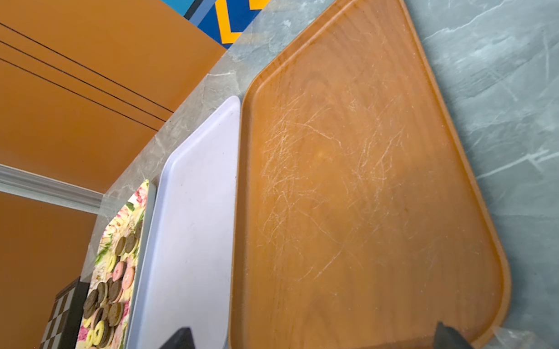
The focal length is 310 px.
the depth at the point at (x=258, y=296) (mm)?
278
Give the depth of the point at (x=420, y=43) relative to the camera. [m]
0.217
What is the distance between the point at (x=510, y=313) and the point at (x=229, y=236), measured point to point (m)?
0.268
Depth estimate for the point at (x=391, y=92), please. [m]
0.233
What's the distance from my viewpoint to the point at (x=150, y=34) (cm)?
57.0
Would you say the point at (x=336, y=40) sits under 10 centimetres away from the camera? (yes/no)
no
